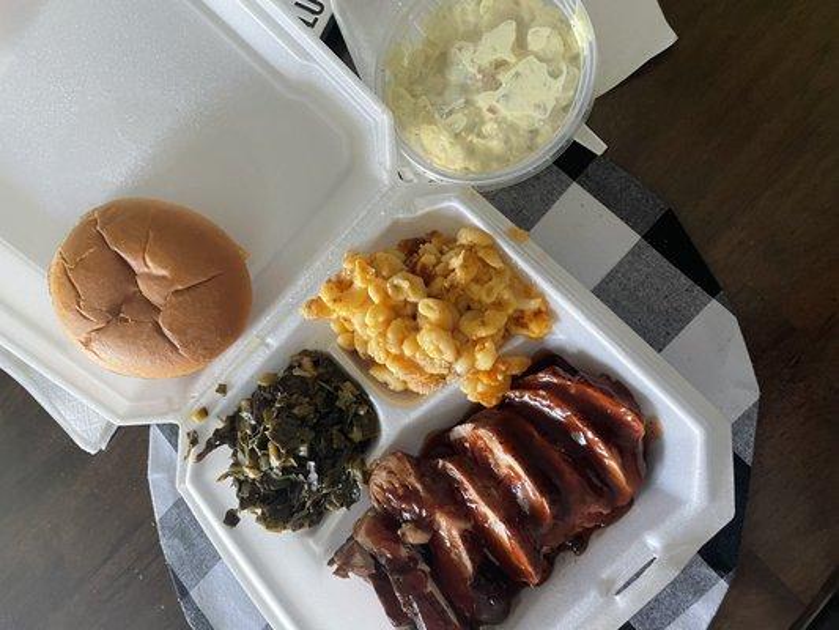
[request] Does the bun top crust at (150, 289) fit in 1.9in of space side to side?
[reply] No.
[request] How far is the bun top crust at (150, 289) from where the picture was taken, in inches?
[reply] 25.0in.
